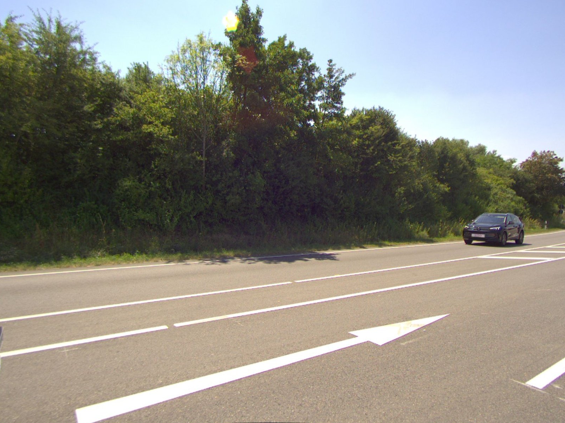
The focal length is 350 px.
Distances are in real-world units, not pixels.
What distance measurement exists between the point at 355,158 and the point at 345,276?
47.6 ft

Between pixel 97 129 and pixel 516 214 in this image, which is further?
pixel 516 214

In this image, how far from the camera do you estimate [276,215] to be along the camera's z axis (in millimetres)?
17130

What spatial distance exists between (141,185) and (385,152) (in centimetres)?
1566

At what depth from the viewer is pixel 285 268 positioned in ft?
28.4

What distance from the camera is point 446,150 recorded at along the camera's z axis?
30712mm

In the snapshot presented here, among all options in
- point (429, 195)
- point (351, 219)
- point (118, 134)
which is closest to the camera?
point (118, 134)

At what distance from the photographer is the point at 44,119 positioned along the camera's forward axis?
464 inches

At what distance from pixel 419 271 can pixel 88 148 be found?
39.1 feet

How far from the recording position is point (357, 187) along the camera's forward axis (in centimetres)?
2122

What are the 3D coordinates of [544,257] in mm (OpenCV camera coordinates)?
(9095, 1543, 12364)

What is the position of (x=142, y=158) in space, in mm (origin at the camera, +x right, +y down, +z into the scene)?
(-5810, -2125, 14290)

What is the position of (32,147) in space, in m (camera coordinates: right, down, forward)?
(-8.99, -2.20, 12.25)

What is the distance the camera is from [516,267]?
989 centimetres

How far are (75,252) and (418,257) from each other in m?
10.8

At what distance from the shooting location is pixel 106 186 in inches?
575

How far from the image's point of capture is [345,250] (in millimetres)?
13259

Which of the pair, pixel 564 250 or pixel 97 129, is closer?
pixel 97 129

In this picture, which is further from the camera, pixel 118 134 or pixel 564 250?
pixel 564 250

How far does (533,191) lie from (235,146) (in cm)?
4977

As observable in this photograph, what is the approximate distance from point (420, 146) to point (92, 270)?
26.3 metres

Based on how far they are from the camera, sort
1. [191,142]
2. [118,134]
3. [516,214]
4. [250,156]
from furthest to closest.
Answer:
1. [516,214]
2. [250,156]
3. [191,142]
4. [118,134]

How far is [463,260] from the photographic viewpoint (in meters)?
11.0
